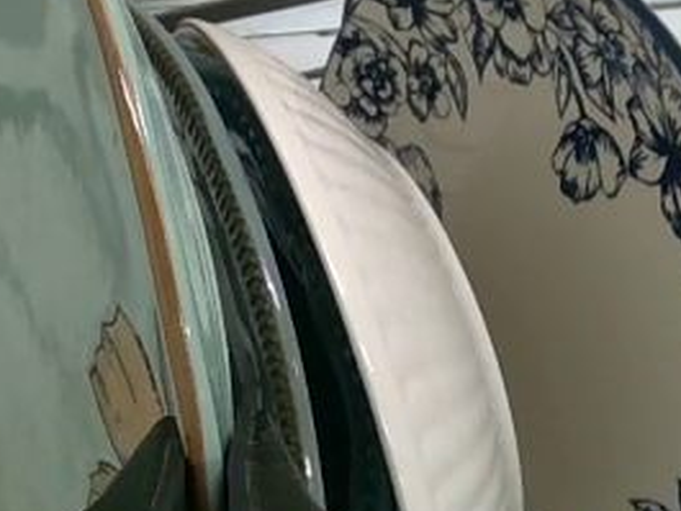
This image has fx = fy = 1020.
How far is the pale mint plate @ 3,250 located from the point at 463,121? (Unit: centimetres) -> 13.8 centimeters
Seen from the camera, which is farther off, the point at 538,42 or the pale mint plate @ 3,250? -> The point at 538,42
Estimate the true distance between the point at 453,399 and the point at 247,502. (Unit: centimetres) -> 9.6 centimeters
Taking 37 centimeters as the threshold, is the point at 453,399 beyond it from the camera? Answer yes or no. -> No
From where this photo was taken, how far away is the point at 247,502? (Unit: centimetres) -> 10.4 centimeters
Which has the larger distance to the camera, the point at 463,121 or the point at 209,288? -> The point at 463,121
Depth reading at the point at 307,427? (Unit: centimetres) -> 16.0 centimeters
